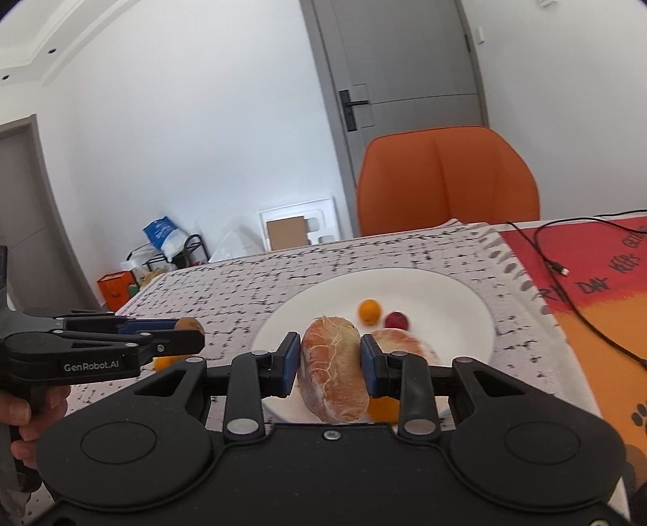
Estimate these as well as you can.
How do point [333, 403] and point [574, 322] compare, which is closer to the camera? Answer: point [333, 403]
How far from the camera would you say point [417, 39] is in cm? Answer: 123.9
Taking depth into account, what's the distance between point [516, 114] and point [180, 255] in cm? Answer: 211.2
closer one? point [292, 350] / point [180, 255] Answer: point [292, 350]
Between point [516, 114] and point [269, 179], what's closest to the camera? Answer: point [516, 114]
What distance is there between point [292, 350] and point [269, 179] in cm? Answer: 173.1
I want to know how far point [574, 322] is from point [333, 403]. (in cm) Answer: 27.1
